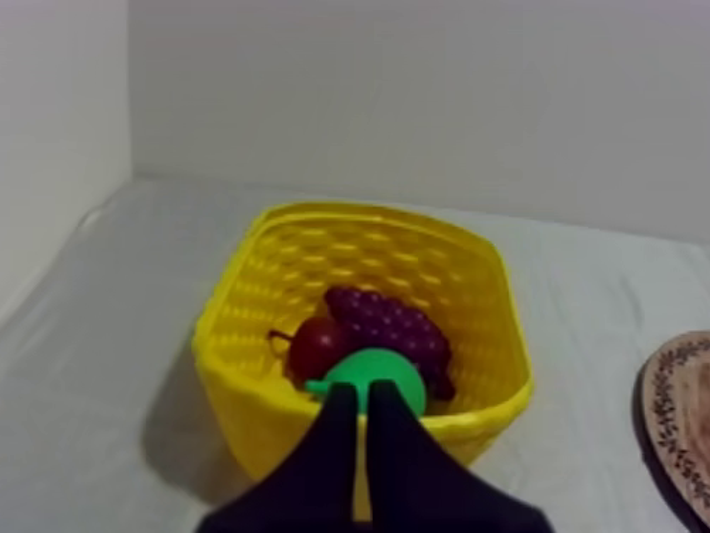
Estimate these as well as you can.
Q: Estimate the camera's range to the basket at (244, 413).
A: 27.2 centimeters.
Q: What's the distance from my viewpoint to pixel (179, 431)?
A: 36.7 centimeters.
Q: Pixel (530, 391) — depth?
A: 27.8 centimeters.
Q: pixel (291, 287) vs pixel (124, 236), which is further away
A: Pixel (124, 236).
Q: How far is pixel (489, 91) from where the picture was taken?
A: 64.3 centimeters.
